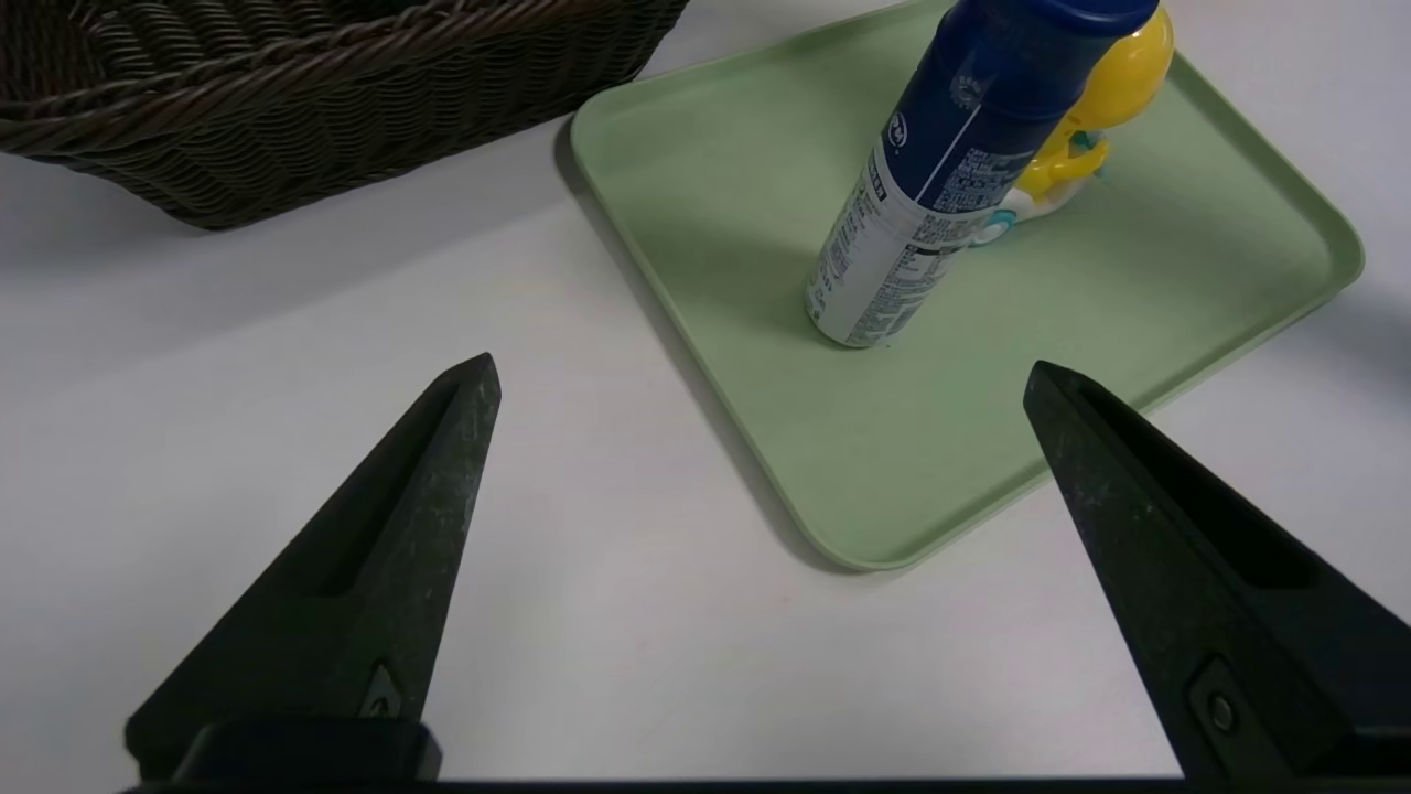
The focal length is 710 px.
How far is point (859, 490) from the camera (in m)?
0.301
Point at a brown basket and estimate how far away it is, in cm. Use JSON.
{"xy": [243, 106], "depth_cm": 22.4}
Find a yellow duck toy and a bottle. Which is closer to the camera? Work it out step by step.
Yellow duck toy: at (1124, 81), depth ≈ 28.1 cm
Bottle: at (1016, 51), depth ≈ 18.4 cm
Comparison: 18.4 < 28.1
Closer to the camera: bottle
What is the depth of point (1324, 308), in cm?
38.6
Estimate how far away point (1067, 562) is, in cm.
30.3
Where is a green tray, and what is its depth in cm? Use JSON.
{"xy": [1139, 285], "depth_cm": 37.1}
